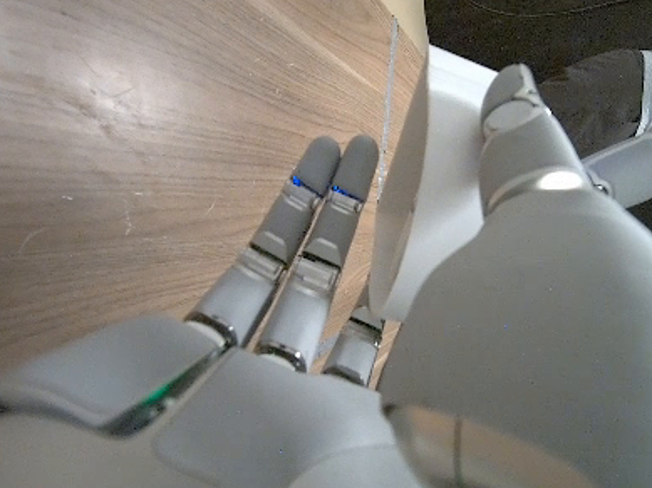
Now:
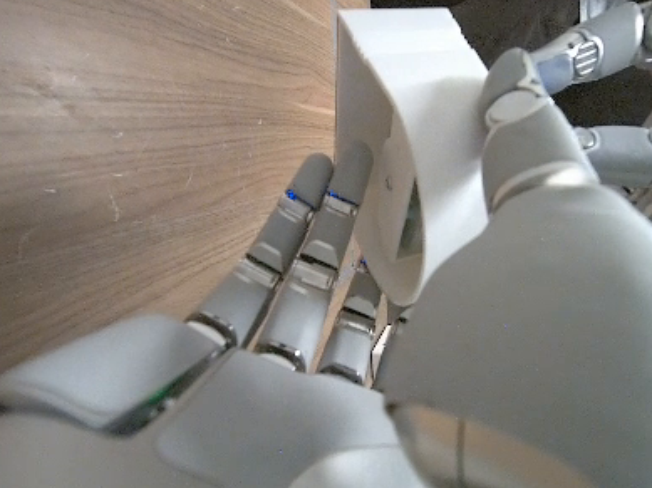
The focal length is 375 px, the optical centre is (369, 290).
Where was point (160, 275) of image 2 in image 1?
[158, 293]
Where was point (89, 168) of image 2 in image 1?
[111, 183]
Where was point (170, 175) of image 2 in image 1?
[191, 202]
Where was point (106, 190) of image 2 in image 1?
[123, 205]
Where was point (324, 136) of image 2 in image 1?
hidden
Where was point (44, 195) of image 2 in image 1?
[60, 200]
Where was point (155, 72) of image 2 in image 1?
[197, 109]
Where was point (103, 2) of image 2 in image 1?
[161, 44]
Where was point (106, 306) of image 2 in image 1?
[95, 313]
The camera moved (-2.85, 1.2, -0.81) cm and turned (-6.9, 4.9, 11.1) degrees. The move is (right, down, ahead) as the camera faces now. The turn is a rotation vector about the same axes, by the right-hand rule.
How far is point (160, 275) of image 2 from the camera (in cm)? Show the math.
Match in image 1: (158, 293)
Lens distortion: small
With the camera's turn undone = (158, 293) rotated by (6.9, -4.9, -11.1) degrees = (114, 293)
Parallax in x = 114 - 160 = -46 px
Pixels from centre = 114 - 369 = -255 px
Depth = (focal length * move right - pixels from centre * move ahead) / parallax = (375 * (-2.85) - (-255) * (-0.81)) / (-46) = (-1068.75 - 206.55) / (-46) = -1275.3 / (-46) = 27.7 cm
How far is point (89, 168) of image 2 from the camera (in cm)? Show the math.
Match in image 1: (111, 183)
Lens distortion: small, but non-square pixels can throw off triangulation
Estimated depth ~ 22.7 cm
